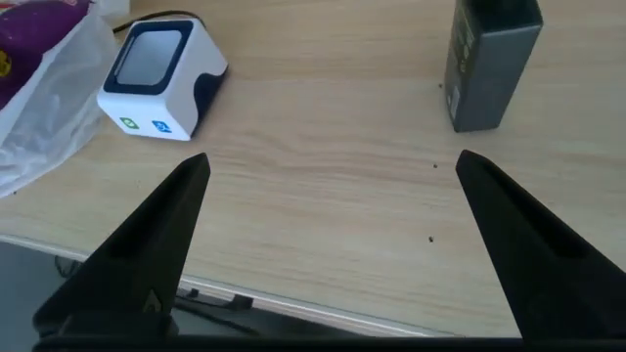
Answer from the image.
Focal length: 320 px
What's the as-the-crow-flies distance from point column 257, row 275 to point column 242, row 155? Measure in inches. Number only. 4.6
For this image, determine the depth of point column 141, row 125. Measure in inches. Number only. 12.7
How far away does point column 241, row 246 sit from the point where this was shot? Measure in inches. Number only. 10.7
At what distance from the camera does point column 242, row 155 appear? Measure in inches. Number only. 12.4
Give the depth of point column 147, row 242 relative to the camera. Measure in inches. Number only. 3.2
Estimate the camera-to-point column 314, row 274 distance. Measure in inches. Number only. 9.9
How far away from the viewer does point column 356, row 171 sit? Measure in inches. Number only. 11.1
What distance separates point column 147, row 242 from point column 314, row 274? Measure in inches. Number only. 7.3
